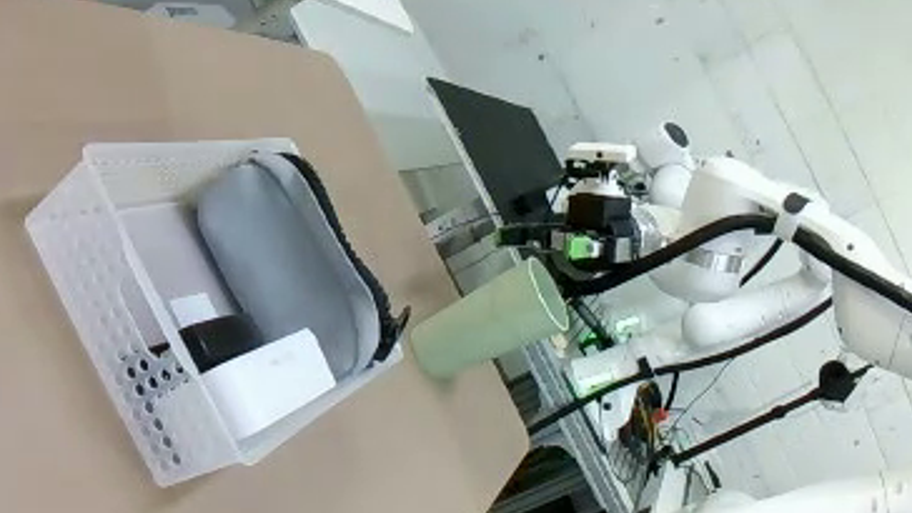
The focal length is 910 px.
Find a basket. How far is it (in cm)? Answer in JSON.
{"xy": [114, 233], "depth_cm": 51.4}
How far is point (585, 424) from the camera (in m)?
2.07
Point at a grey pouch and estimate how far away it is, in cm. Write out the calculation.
Location: (286, 259)
Edge pixels: (231, 168), (362, 369)
Span in the image = sqrt((362 - 231)^2 + (369 - 168)^2) = 240 px
True span: about 18.6 cm
Depth = focal length * true span / span in the image = 910 * 18.6 / 240 = 70.5 cm
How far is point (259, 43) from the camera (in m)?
1.00
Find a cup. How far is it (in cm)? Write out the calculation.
Location: (519, 309)
Edge pixels: (471, 293), (501, 354)
Span in the image = sqrt((501 - 471)^2 + (354 - 293)^2) = 68 px
True span: about 7.3 cm
Depth = focal length * true span / span in the image = 910 * 7.3 / 68 = 97.7 cm
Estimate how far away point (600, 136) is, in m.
2.90
